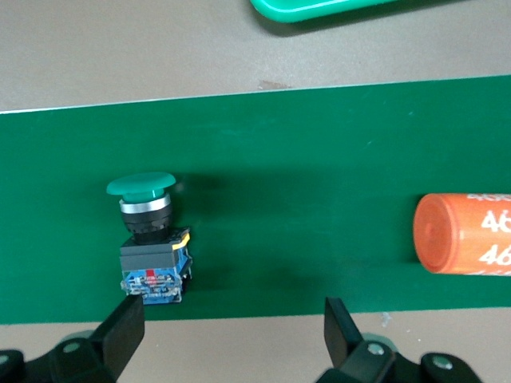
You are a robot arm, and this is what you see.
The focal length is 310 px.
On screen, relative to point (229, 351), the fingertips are higher.
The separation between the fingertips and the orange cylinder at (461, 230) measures 12 cm.
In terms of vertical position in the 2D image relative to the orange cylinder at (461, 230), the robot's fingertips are further down.
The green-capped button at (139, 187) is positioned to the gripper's left.
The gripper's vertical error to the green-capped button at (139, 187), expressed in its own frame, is 6 cm up.
